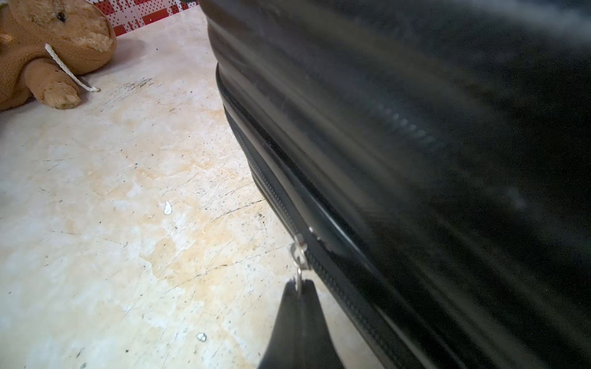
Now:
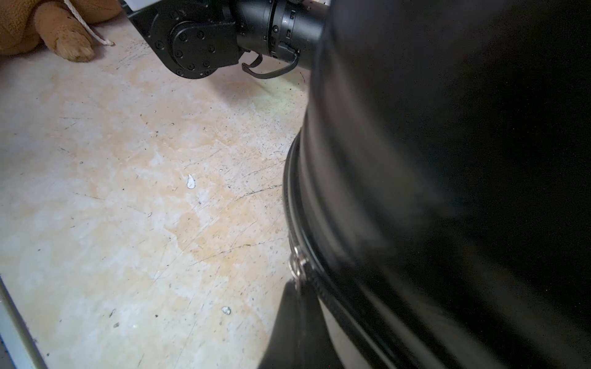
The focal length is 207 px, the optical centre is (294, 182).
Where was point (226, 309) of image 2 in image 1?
[201, 336]
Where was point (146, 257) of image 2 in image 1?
[120, 288]
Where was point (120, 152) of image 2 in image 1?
[99, 187]
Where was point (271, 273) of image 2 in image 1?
[248, 292]
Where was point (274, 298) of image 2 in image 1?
[252, 318]
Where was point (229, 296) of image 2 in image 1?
[204, 322]
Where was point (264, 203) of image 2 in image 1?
[241, 221]
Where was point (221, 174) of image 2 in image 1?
[198, 197]
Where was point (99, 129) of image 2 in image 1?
[80, 168]
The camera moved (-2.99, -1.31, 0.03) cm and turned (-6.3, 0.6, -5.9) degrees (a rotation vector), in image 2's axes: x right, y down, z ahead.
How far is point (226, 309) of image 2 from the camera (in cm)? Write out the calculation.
Match in image 1: (201, 336)
Lens distortion: small, but non-square pixels can throw off triangulation
Depth by eye ≈ 18.0 cm
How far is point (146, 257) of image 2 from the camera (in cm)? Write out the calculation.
Match in image 1: (120, 288)
Lens distortion: small, but non-square pixels can throw off triangulation
Depth by eye ≈ 19.4 cm
